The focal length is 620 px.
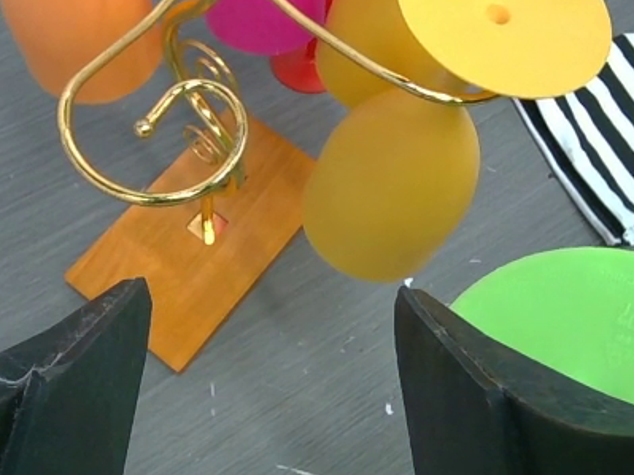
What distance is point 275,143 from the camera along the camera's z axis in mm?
548

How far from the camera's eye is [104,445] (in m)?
0.11

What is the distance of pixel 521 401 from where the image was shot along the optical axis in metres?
0.08

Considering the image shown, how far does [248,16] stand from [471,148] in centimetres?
17.6

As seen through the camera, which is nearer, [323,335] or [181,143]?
[323,335]

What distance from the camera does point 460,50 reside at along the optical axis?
199mm

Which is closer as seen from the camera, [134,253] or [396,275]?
[396,275]

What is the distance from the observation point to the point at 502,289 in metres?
0.15

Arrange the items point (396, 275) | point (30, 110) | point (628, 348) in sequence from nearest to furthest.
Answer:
point (628, 348)
point (396, 275)
point (30, 110)

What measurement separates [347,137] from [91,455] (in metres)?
0.21

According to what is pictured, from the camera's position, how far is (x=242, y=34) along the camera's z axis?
0.39 metres

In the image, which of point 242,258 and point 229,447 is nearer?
point 229,447

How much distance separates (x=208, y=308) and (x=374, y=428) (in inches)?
6.21

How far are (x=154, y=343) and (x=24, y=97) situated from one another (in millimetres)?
269

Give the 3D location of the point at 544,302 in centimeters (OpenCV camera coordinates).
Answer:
(5.3, 1.5, 14.9)

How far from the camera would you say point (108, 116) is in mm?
556

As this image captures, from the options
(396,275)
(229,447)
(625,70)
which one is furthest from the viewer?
(625,70)

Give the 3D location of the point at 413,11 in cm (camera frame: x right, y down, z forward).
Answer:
(3.1, -7.3, 20.0)

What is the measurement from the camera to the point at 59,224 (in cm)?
51.2

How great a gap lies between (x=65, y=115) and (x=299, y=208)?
0.36 meters

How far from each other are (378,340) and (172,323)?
167 millimetres

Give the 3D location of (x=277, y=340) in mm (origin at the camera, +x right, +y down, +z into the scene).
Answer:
(-32, 83, 502)

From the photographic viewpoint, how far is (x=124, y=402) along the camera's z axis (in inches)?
4.94
